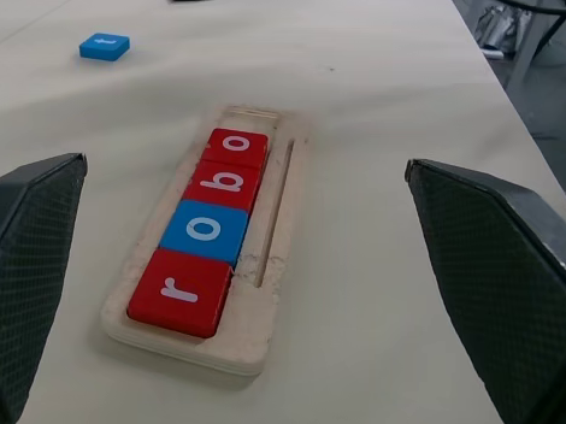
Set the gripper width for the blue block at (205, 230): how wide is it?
Roughly 3cm.

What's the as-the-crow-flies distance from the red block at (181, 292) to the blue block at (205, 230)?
Roughly 3cm.

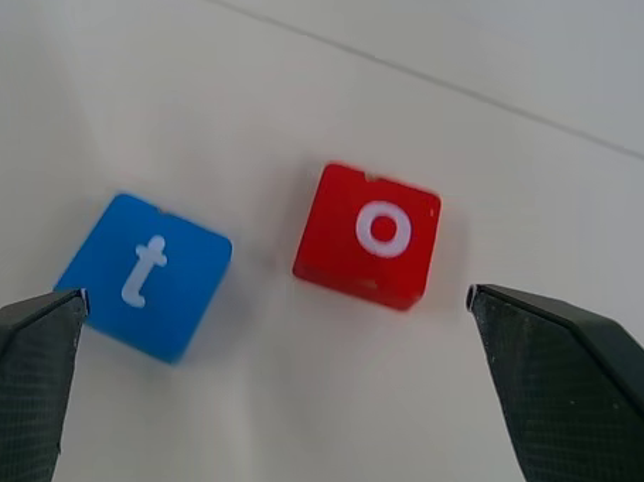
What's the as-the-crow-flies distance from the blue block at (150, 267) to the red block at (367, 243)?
Roughly 6cm.

